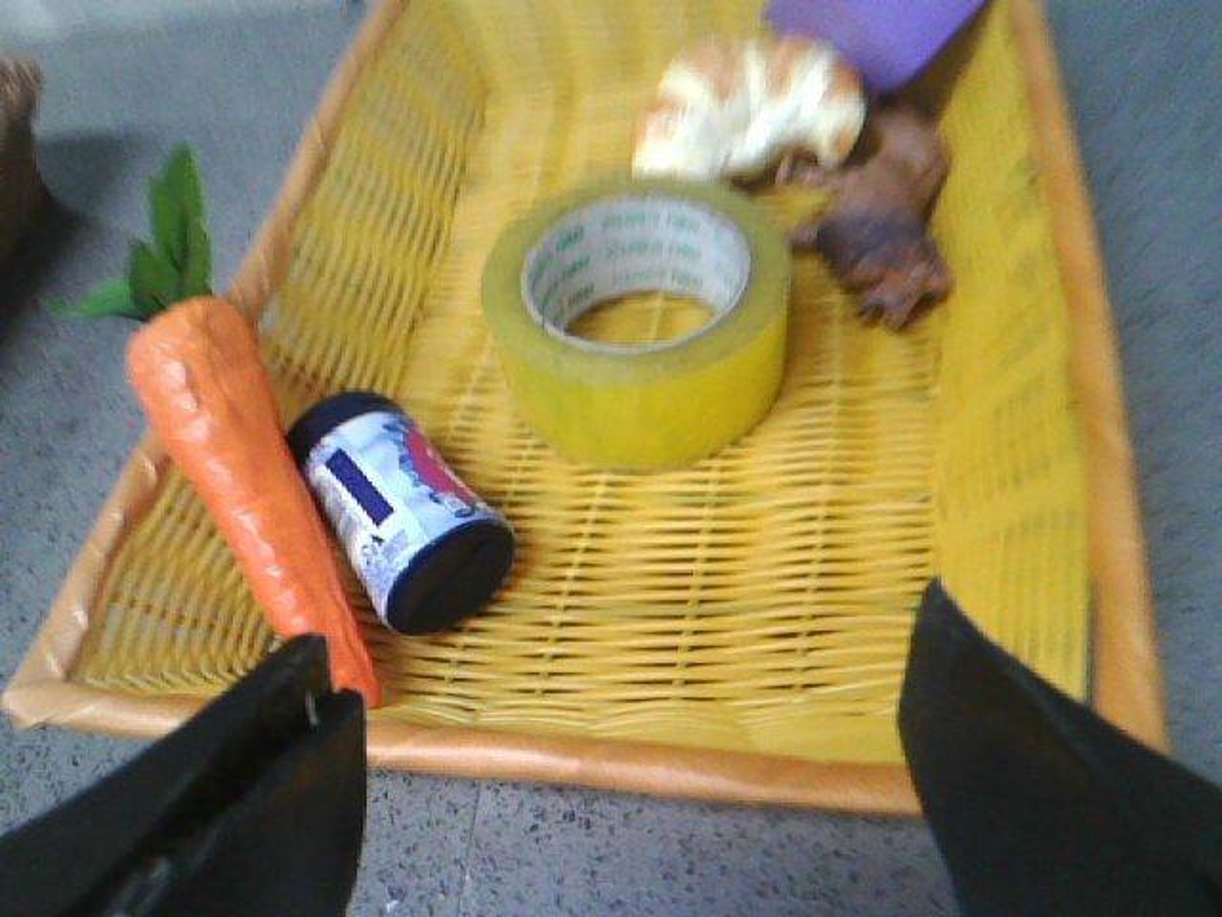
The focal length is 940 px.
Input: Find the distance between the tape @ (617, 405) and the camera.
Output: 309 millimeters
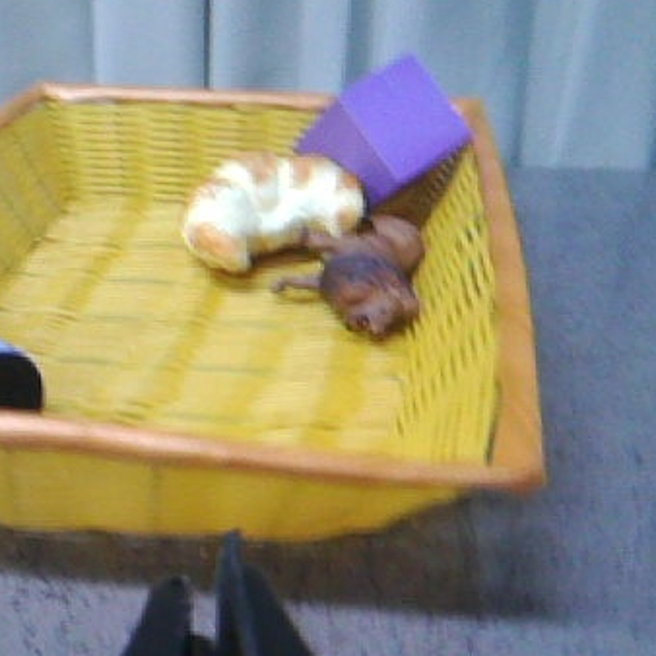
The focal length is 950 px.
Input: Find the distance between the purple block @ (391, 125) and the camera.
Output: 504 millimeters
